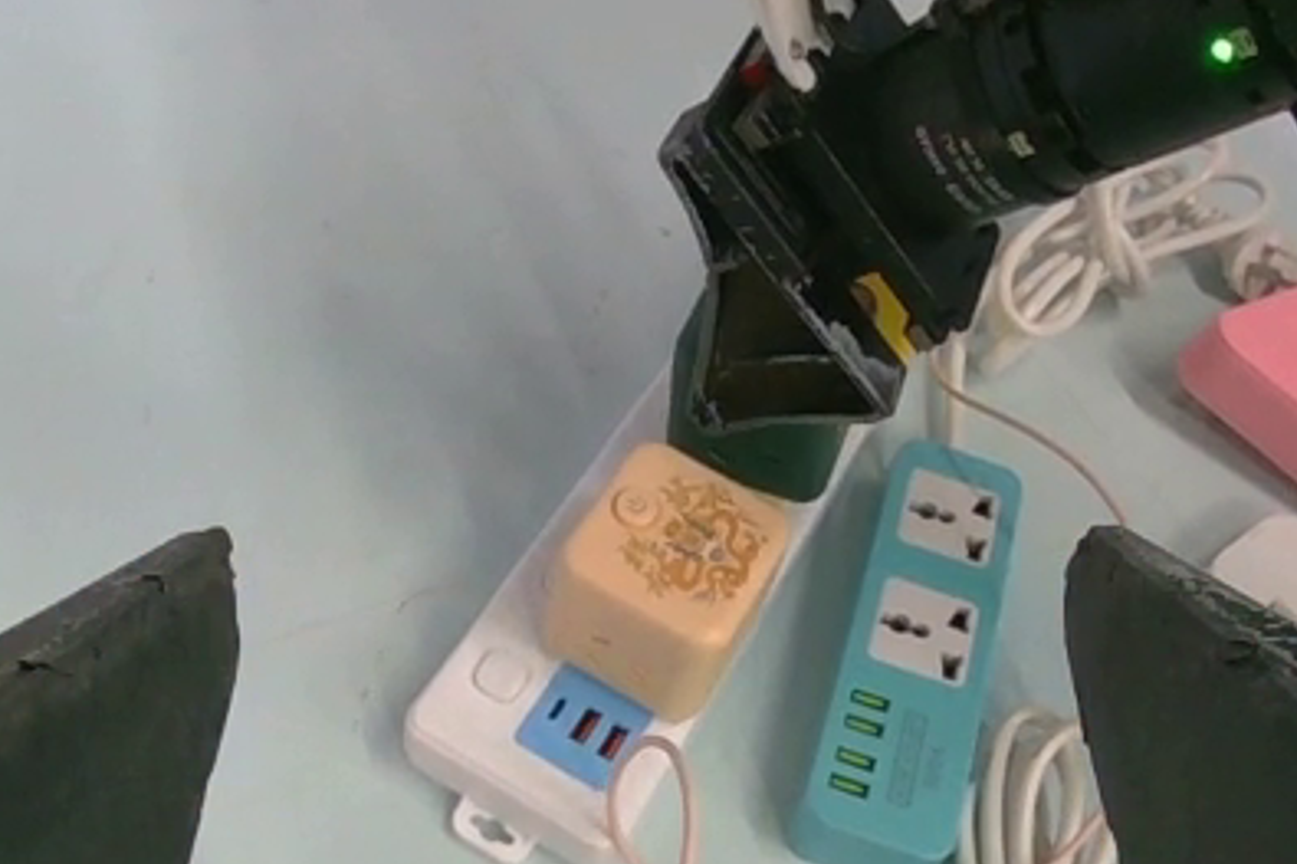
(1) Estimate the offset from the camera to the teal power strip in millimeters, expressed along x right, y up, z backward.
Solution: [76, -110, -454]
